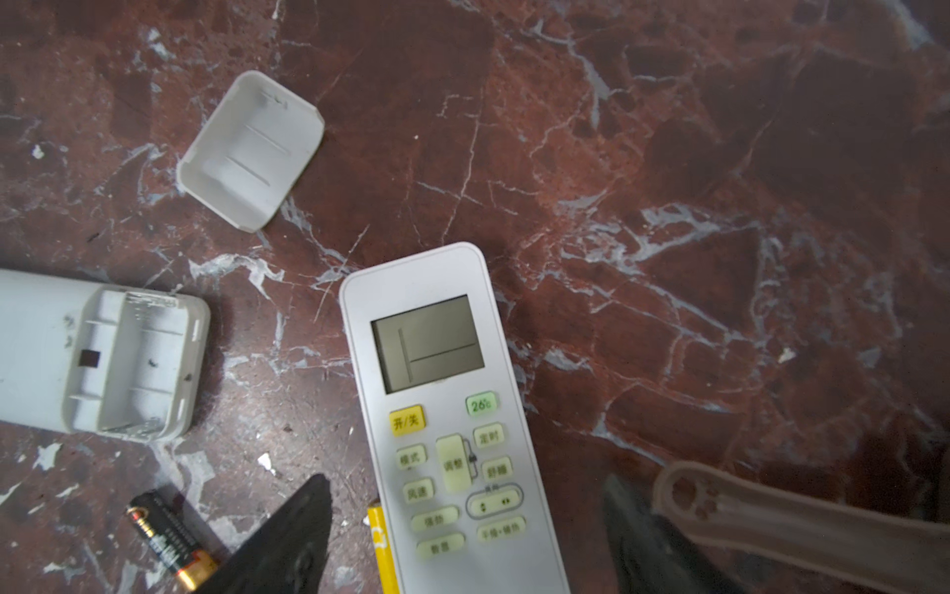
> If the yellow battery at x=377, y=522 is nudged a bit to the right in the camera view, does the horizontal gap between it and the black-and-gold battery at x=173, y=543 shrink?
No.
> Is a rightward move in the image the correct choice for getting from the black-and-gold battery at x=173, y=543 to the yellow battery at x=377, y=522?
Yes.
